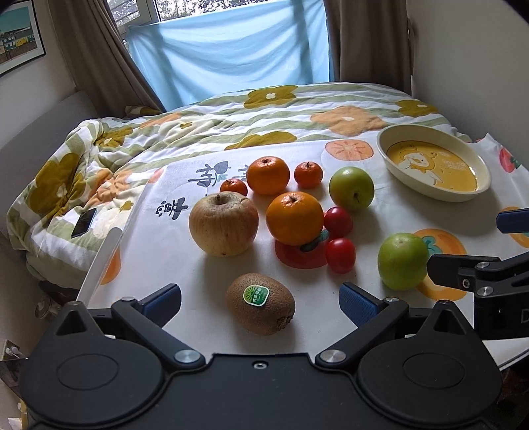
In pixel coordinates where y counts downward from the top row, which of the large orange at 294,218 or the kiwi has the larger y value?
the kiwi

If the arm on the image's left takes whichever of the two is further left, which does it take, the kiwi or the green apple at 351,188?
the kiwi

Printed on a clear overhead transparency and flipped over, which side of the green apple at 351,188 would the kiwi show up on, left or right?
right

